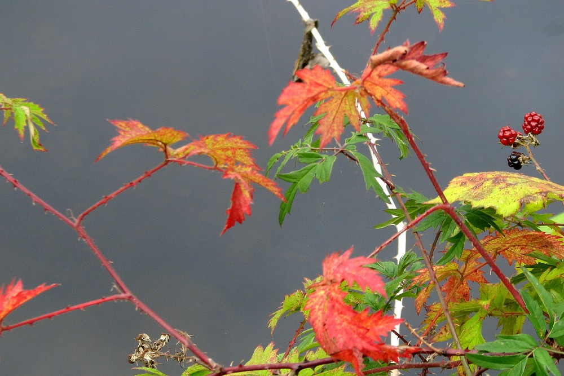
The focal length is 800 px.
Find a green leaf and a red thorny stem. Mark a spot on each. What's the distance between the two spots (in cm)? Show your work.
Green leaf: pixel (496, 361), depth ~ 50.4 cm
Red thorny stem: pixel (451, 209), depth ~ 50.8 cm
Gap across the image ~ 10.0 cm
Depth gap = 50.8 - 50.4 = 0.4 cm
Distance = sqrt(gap across the image**2 + depth gap**2) = sqrt(10.0**2 + 0.4**2) = 10.0 cm
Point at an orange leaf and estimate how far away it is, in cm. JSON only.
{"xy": [141, 136], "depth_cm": 48.4}
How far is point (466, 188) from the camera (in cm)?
59.2
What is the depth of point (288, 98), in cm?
45.9
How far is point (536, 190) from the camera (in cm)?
56.3
